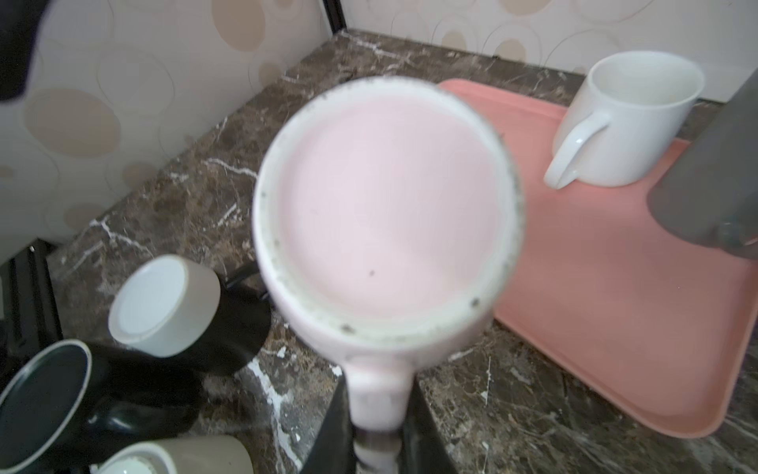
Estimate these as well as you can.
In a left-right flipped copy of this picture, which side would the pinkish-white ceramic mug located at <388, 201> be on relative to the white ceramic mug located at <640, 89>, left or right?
Right.
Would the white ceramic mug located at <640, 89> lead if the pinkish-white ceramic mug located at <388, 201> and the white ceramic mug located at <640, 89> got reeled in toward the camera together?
No.
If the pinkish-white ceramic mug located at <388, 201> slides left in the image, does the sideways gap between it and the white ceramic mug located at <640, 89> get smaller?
No.
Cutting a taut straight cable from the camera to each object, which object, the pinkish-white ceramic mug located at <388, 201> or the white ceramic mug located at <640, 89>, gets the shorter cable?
The pinkish-white ceramic mug.
